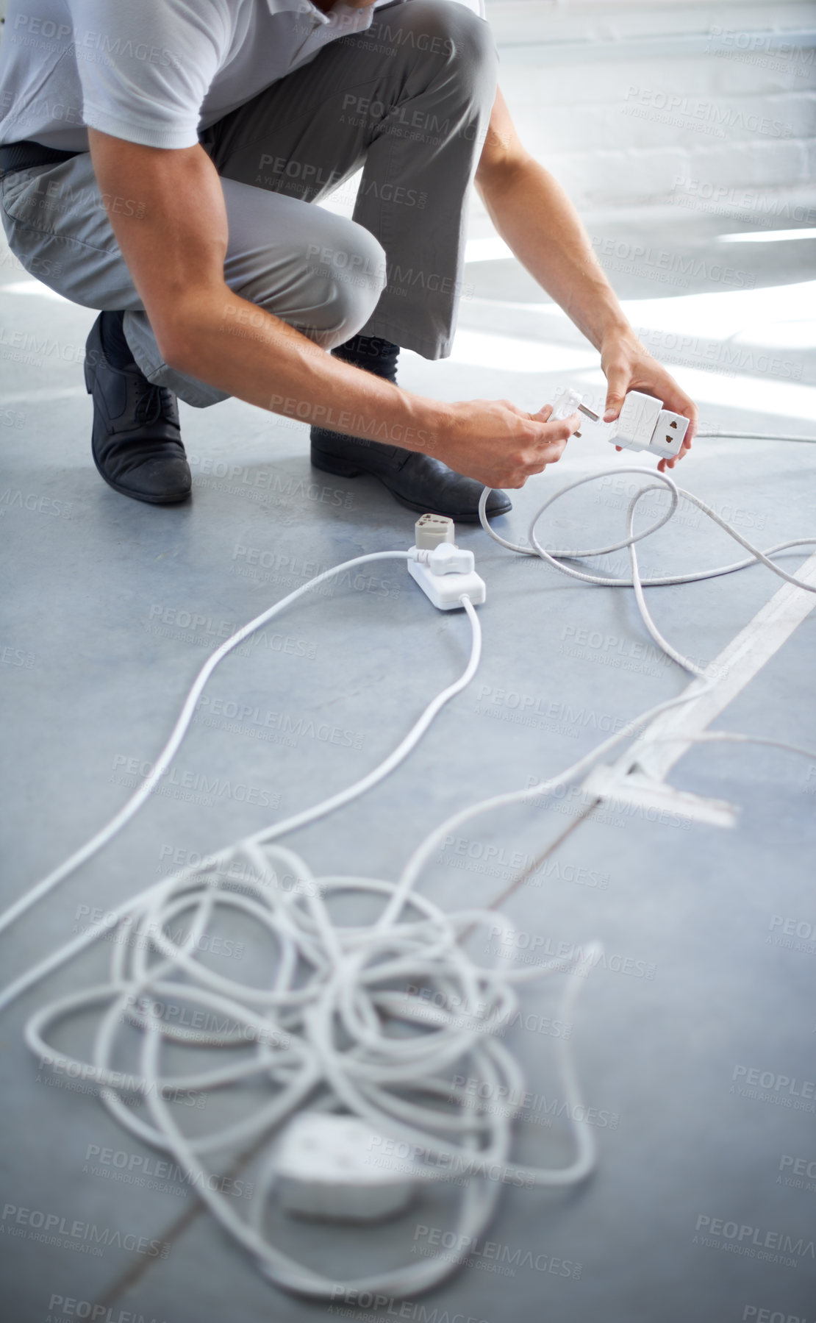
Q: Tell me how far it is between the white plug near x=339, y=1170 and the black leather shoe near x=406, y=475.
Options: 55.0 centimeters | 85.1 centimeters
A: 85.1 centimeters
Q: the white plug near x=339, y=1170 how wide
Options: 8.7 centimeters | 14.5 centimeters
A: 8.7 centimeters
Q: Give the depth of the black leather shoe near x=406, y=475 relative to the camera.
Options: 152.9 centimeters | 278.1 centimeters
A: 152.9 centimeters
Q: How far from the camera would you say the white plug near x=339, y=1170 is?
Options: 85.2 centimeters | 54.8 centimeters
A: 85.2 centimeters
